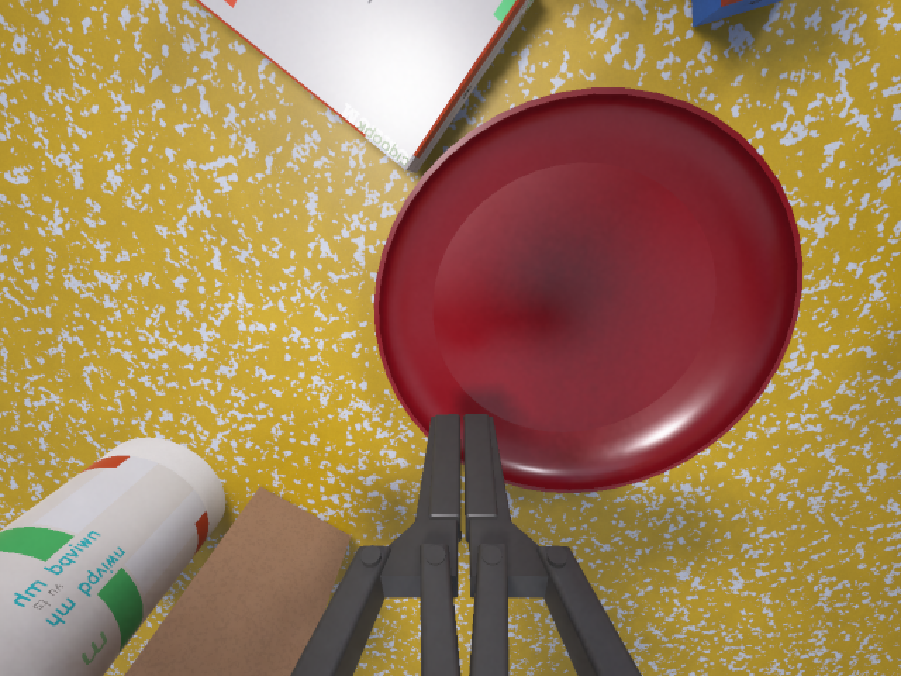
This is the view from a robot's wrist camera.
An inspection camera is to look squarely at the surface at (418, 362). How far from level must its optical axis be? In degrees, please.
64
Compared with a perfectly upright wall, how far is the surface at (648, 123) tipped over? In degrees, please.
53
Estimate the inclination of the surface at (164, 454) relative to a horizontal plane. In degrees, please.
90
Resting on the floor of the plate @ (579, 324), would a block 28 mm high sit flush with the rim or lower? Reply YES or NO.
NO
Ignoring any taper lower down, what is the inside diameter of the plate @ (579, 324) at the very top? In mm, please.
152
